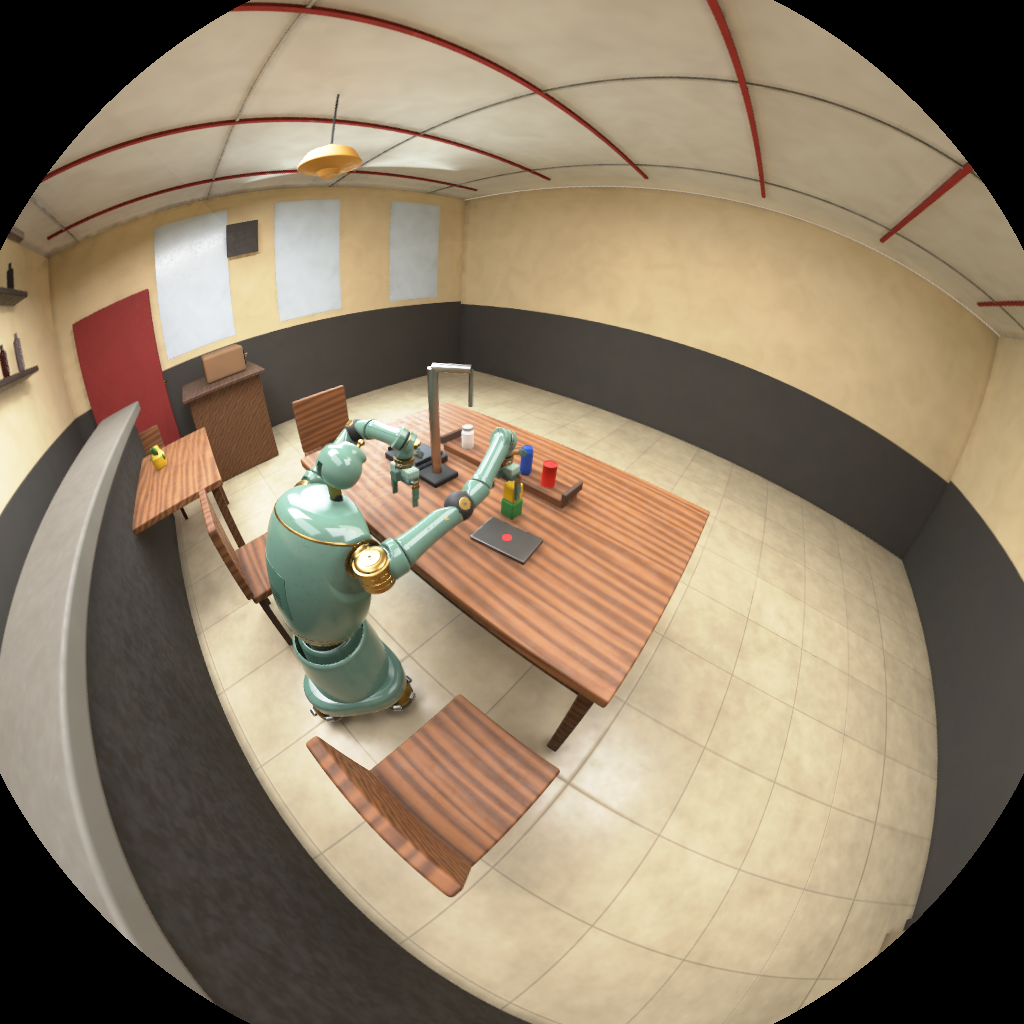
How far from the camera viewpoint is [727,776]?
3.593 ft

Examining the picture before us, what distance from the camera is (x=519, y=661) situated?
5.433 ft

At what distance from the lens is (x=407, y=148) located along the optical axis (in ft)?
6.265

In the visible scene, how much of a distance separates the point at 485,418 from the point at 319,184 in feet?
13.376

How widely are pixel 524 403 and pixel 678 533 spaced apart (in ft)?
11.909

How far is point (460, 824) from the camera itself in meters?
0.711

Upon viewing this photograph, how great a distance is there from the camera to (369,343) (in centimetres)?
435.9

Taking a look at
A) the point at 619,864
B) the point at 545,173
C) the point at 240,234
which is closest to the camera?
the point at 619,864

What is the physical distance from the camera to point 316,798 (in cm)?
95.8

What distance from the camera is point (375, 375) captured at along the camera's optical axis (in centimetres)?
471.6

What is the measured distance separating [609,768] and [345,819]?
3.842ft

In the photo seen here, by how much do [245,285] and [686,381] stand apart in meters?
5.435

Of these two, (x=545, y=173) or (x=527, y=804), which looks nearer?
(x=527, y=804)

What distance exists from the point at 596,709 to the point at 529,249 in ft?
17.666

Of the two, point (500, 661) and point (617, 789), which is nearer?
point (617, 789)

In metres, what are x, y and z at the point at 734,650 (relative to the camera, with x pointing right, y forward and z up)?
(1.351, 1.689, -0.841)

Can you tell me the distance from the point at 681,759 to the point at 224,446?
4326 mm

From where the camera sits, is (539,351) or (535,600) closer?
(535,600)

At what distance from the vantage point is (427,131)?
158.0cm

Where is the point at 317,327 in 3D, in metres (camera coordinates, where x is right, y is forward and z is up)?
(-2.557, 3.612, 2.426)

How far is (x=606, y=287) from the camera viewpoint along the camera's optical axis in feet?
12.085

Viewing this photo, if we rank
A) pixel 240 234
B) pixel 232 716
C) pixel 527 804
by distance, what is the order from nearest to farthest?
pixel 527 804 → pixel 232 716 → pixel 240 234

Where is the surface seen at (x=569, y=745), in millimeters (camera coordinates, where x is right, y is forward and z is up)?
(259, 1304, -1053)
